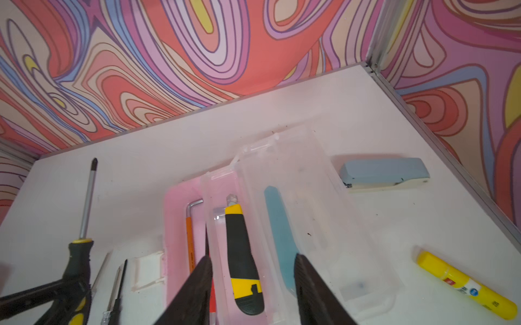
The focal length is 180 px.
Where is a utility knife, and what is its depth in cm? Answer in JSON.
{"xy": [242, 253], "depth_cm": 26.4}
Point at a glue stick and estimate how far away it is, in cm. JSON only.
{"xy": [462, 283], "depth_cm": 25.3}
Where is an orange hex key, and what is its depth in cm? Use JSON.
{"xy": [190, 247], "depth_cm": 36.8}
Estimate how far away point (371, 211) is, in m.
0.342
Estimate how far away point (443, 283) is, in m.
0.274
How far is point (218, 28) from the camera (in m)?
0.454
